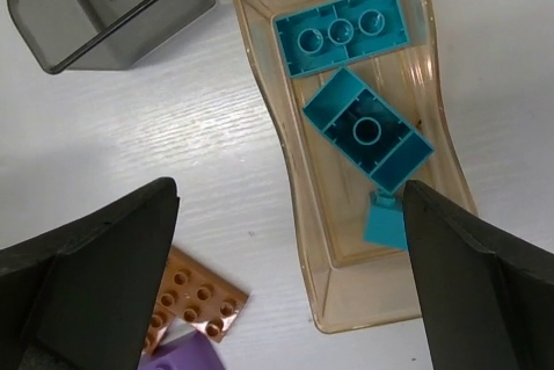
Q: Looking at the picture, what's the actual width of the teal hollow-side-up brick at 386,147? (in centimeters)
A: 3.2 cm
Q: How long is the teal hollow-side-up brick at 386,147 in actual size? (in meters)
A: 0.063 m
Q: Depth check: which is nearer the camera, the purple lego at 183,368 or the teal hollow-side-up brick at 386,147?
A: the teal hollow-side-up brick
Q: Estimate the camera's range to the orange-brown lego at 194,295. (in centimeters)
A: 26.6 cm
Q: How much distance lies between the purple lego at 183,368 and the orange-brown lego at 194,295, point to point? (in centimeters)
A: 4.2 cm
